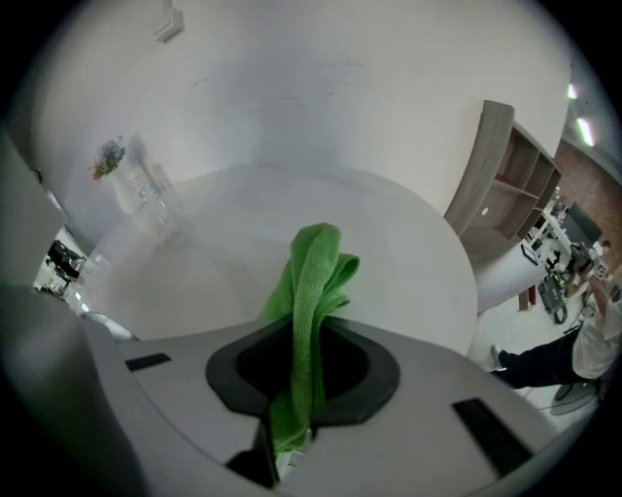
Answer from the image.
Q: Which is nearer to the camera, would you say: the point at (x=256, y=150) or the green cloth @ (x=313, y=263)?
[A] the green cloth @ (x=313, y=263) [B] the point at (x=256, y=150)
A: A
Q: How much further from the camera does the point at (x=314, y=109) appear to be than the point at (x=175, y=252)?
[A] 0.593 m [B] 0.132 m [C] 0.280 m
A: B
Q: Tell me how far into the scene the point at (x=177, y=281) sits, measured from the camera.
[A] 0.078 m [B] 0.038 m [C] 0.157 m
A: C
